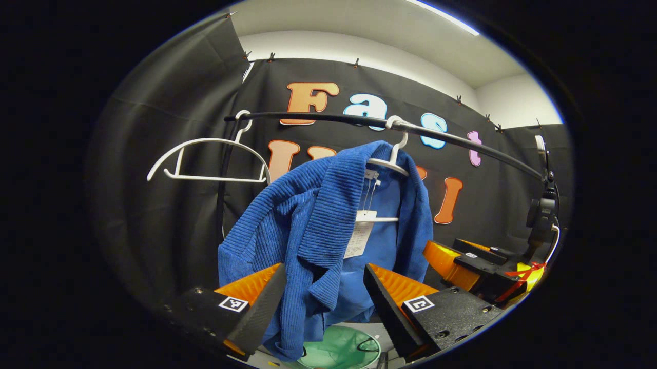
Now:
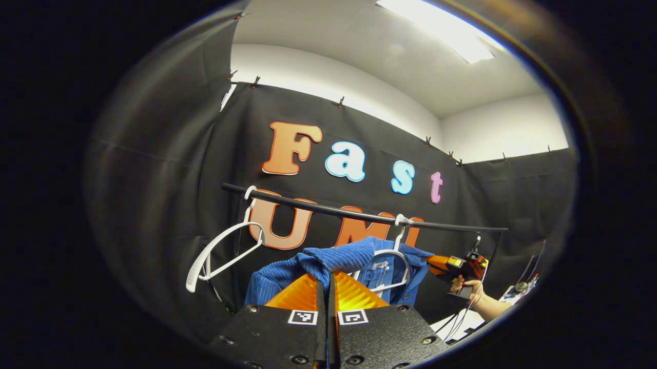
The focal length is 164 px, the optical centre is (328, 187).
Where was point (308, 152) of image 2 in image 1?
[325, 104]
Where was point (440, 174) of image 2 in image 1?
[477, 134]
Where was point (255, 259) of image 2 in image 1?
hidden
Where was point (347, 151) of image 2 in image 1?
[366, 102]
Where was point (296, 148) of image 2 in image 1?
[313, 101]
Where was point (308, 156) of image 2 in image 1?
[325, 107]
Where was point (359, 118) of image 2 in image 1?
[377, 75]
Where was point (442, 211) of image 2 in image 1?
[484, 175]
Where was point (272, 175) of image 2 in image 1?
[289, 126]
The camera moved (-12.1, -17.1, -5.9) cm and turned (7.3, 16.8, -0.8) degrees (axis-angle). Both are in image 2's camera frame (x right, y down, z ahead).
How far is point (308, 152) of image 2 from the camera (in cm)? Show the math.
Same point in image 1: (325, 104)
Lens distortion: too large to triangulate
Depth by eye ≈ 78.2 cm
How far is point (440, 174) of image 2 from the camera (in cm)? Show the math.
Same point in image 1: (477, 134)
Lens distortion: too large to triangulate
Depth by eye ≈ 108.4 cm
